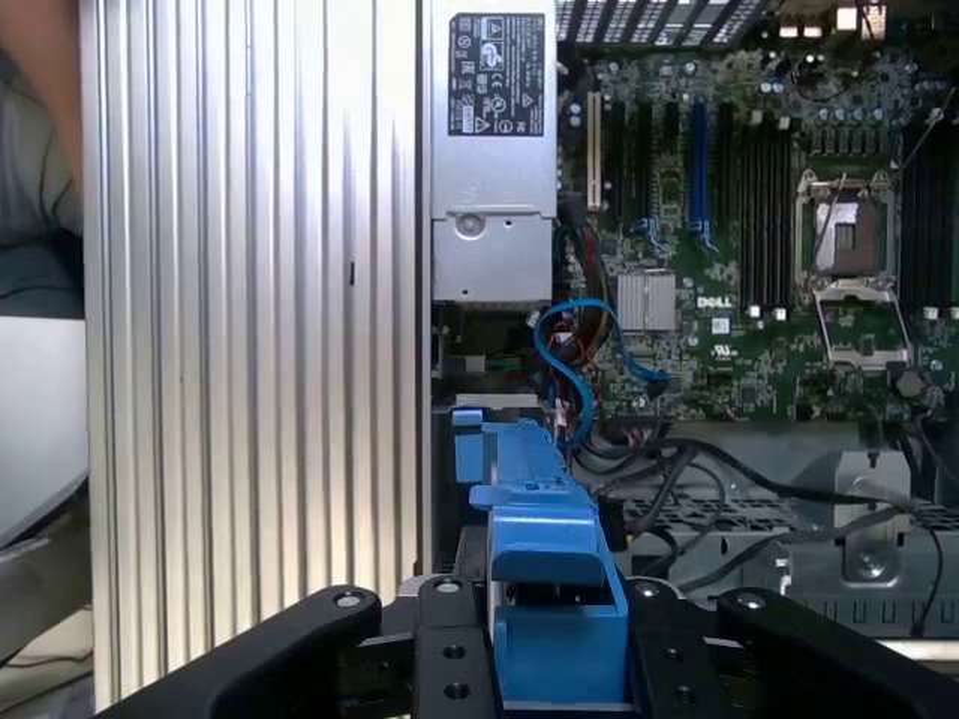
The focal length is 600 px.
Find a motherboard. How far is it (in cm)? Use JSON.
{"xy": [767, 190], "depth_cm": 45.3}
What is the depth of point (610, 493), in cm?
46.9
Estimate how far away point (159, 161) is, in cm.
46.8
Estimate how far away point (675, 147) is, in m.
0.450
